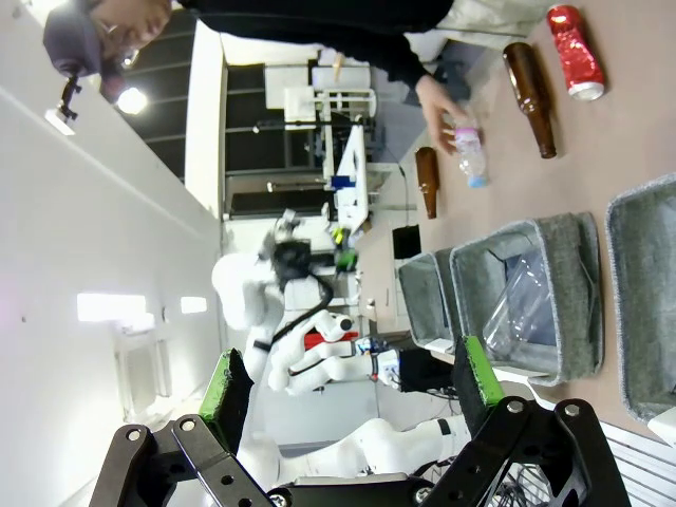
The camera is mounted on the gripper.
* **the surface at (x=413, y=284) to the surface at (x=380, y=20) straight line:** 612 mm
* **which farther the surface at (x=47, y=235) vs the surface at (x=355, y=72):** The surface at (x=355, y=72)
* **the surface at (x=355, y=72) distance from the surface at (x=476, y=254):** 4262 mm
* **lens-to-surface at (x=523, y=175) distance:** 577 mm
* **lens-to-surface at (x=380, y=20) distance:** 621 mm
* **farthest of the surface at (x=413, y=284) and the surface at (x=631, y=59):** The surface at (x=413, y=284)
